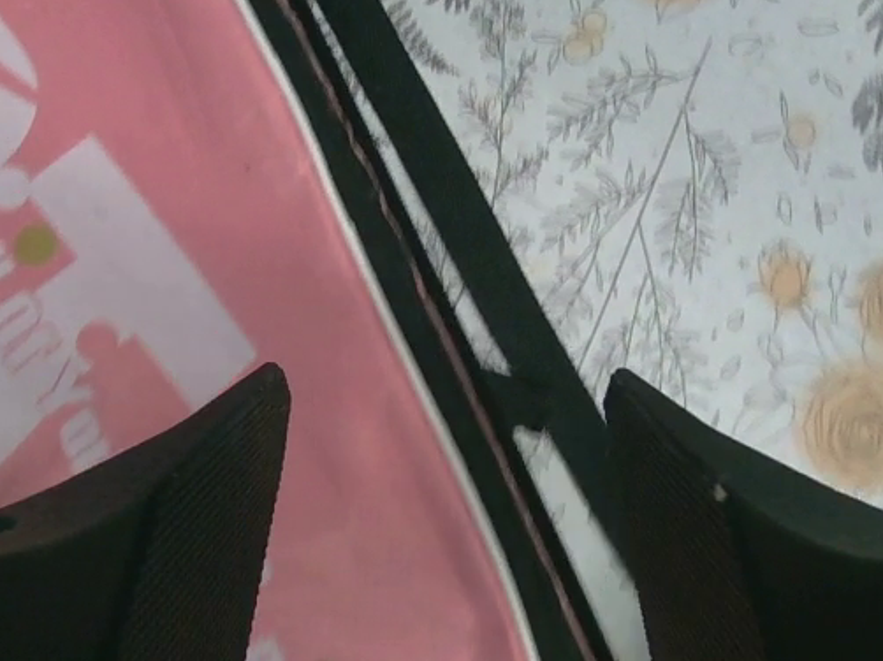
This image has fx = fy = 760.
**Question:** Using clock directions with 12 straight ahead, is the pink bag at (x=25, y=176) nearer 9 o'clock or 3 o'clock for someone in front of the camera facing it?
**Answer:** 3 o'clock

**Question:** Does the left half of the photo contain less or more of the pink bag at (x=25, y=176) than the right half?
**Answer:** more

